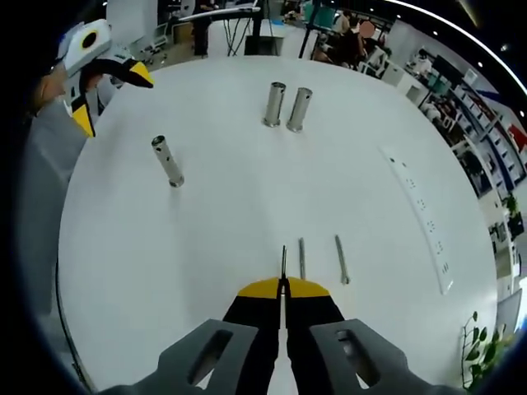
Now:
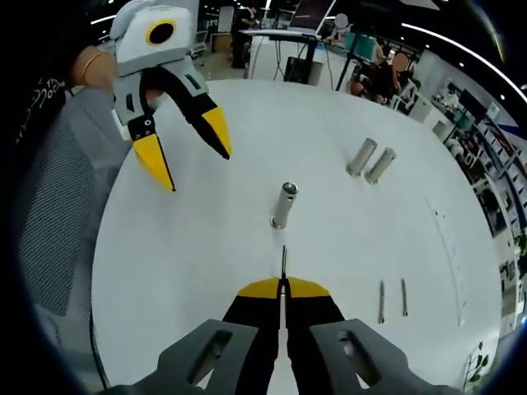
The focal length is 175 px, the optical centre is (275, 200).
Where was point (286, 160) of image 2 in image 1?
[197, 123]
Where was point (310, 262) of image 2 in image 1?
[204, 217]
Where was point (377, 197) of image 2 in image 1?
[301, 143]
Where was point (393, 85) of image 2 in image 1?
[359, 53]
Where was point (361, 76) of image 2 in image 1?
[325, 46]
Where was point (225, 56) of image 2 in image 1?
[188, 45]
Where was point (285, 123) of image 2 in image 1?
[207, 91]
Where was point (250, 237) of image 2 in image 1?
[152, 198]
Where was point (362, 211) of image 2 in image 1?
[276, 158]
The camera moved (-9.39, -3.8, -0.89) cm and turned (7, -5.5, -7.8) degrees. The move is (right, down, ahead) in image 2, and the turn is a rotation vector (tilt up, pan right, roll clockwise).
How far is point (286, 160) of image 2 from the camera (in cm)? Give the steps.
In image 1: (197, 123)
Lens distortion: too large to triangulate
Depth by eye ~ 24.9 cm
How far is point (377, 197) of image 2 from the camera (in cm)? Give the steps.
In image 1: (301, 143)
Lens distortion: too large to triangulate
Depth by eye ~ 23.9 cm
